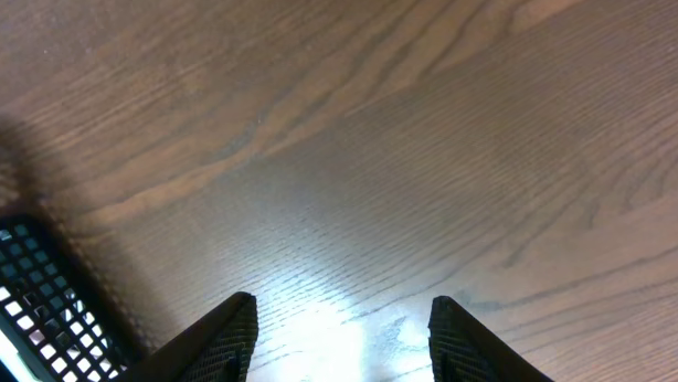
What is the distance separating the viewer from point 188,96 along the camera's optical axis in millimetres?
285

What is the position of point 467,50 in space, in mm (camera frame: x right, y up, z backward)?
(102, 112, -282)

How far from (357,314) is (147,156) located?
0.732 ft

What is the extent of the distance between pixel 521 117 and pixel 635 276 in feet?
0.59

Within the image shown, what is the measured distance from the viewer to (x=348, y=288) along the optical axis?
1.034 feet

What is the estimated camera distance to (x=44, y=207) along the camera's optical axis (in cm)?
29.8

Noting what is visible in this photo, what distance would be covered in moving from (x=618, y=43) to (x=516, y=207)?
152mm

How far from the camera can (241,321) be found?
0.271 ft

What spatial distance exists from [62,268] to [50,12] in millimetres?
201

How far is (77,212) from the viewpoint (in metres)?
0.30

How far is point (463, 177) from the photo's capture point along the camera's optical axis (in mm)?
299

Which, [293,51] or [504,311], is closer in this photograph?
[293,51]

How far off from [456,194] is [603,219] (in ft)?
0.43

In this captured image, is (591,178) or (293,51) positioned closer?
(293,51)

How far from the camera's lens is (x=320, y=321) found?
1.051ft

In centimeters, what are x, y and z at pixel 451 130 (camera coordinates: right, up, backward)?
(9.2, 4.9, -29.3)

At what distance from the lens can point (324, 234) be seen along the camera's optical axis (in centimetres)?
30.6

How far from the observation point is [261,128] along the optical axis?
290mm

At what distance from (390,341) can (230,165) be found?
8.30 inches

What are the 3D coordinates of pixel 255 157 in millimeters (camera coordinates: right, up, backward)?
(-68, 28, -294)

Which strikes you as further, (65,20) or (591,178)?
(591,178)
